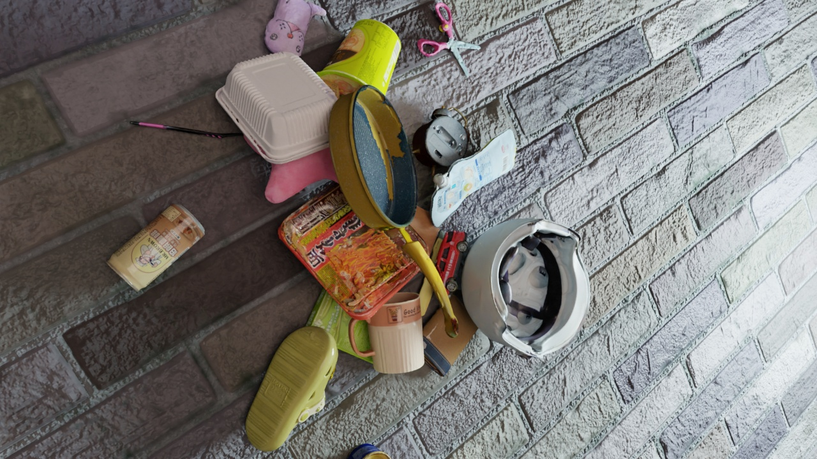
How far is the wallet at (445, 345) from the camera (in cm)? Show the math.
Opposite edges: (464, 306), (425, 362)
Physical size: about 11.5 cm
Size in the image = sqrt((464 - 425)^2 + (362 - 306)^2) = 68 px
Focal length: about 590 px
Depth = focal length * physical size / size in the image = 590 * 11.5 / 68 = 99.8 cm
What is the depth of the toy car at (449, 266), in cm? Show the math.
Opposite edges: (463, 231), (449, 293)
Physical size: about 10.5 cm
Size in the image = sqrt((463 - 449)^2 + (293 - 231)^2) = 64 px
Depth = focal length * physical size / size in the image = 590 * 10.5 / 64 = 96.8 cm
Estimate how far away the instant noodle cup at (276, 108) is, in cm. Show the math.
Opposite edges: (248, 60), (317, 151)
Physical size: about 15.7 cm
Size in the image = sqrt((317 - 248)^2 + (151 - 60)^2) = 114 px
Depth = focal length * physical size / size in the image = 590 * 15.7 / 114 = 81.3 cm
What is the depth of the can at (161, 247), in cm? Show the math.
Opposite edges: (120, 277), (192, 214)
Physical size: about 12.6 cm
Size in the image = sqrt((192 - 120)^2 + (277 - 214)^2) = 96 px
Depth = focal length * physical size / size in the image = 590 * 12.6 / 96 = 77.4 cm
